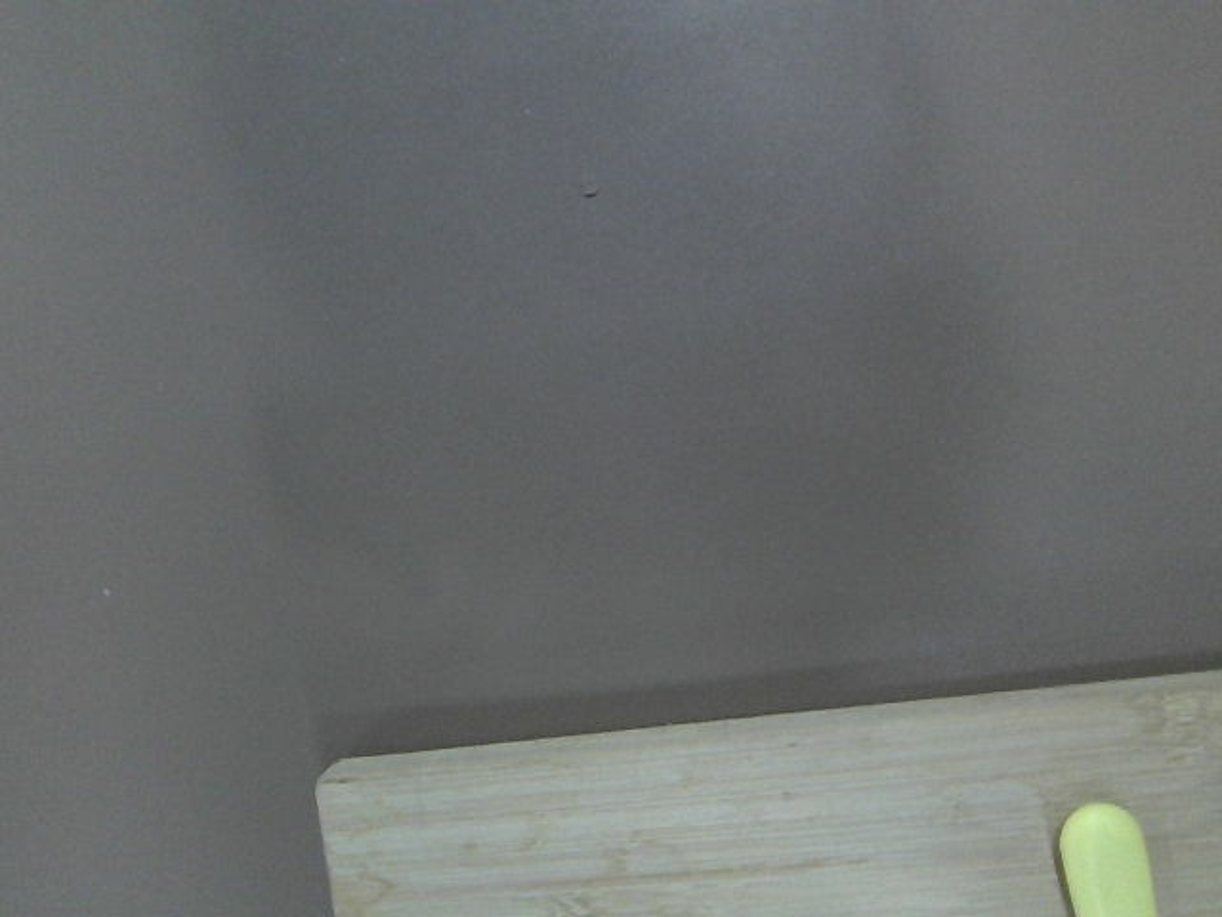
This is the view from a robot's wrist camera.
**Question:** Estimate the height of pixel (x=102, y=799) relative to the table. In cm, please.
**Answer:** Its height is 0.0 cm.

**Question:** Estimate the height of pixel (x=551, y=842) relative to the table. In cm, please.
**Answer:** It's 1.6 cm up.

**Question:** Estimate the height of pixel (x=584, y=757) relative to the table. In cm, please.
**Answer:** It's 1.5 cm up.

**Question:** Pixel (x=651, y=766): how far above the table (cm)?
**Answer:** It's 1.6 cm up.

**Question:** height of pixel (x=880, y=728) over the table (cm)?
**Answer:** Its height is 1.5 cm.

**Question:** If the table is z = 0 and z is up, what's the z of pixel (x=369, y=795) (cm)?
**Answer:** Its height is 1.6 cm.

